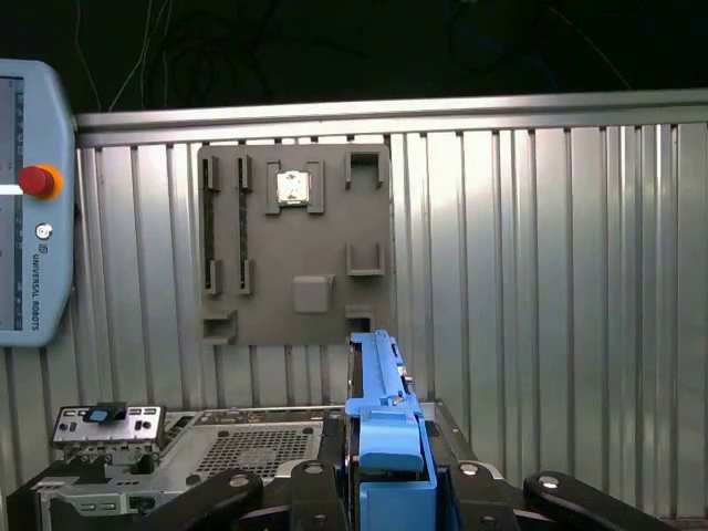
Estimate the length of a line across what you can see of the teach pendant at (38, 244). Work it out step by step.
True span ≈ 29.3 cm
Edges: (38, 61), (38, 346)
Span in pixels = 346 - 61 = 285 px
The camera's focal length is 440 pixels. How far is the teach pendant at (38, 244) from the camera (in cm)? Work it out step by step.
Distance = focal length * true span / span in pixels = 440 * 29.3 / 285 = 45.2 cm
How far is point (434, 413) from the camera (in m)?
0.47
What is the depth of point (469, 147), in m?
0.48
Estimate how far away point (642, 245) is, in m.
0.49
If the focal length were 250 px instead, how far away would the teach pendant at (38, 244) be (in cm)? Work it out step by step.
Distance = focal length * true span / span in pixels = 250 * 29.3 / 285 = 25.7 cm
